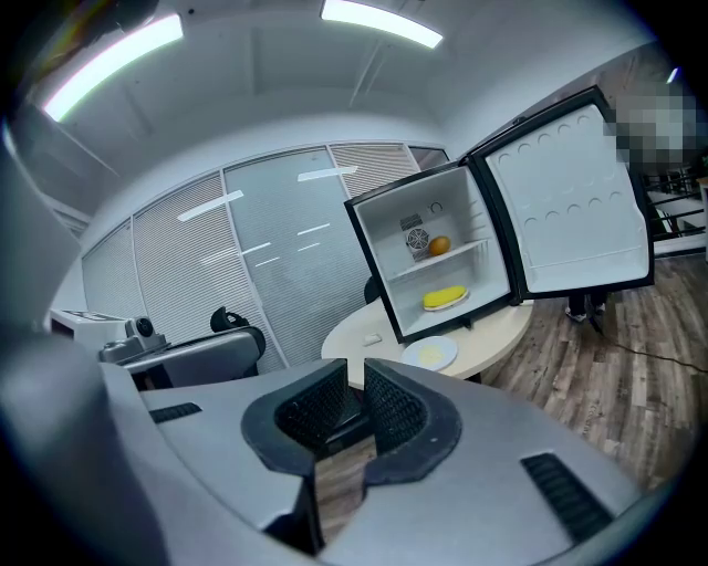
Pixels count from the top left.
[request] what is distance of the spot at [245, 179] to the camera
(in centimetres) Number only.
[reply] 123.7
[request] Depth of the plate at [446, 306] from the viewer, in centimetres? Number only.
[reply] 49.8
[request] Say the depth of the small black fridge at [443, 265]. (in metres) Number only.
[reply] 0.623
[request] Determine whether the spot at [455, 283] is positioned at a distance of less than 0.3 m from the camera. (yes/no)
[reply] no
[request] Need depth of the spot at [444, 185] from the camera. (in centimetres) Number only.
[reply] 47.3
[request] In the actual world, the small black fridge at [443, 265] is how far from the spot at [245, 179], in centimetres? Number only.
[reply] 173.3
